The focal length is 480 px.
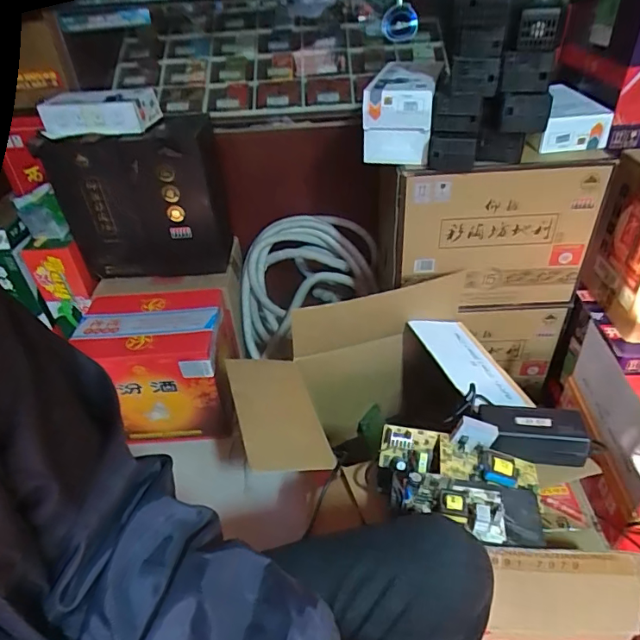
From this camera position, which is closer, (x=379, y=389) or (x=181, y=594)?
(x=181, y=594)

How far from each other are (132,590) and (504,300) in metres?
0.921

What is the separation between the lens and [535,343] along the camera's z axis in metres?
1.106

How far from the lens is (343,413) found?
1118 millimetres

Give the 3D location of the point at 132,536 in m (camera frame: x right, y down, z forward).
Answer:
(-0.119, 0.137, 0.305)

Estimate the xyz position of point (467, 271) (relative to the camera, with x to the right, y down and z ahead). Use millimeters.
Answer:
(300, -99, 979)

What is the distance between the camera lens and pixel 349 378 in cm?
107.5

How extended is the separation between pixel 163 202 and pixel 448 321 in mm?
687

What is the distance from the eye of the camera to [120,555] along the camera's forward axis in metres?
0.296

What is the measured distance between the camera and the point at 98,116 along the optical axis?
979 mm

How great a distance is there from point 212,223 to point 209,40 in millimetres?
477

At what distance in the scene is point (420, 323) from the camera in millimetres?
981

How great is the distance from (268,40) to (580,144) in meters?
0.760

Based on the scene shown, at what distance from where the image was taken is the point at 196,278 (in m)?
1.230

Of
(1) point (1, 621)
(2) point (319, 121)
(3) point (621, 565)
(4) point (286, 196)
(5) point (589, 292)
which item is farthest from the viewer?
(4) point (286, 196)

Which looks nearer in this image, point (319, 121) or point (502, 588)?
point (502, 588)

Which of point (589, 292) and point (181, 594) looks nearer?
point (181, 594)

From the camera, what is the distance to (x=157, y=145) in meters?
0.973

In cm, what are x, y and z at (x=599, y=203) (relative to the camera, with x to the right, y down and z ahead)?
(51.3, -21.5, 88.3)

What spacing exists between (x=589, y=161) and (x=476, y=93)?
25.2 cm

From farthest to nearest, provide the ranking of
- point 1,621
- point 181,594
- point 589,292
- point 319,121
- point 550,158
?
1. point 319,121
2. point 589,292
3. point 550,158
4. point 181,594
5. point 1,621

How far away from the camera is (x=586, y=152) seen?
2.856ft

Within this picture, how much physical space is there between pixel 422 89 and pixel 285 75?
474mm
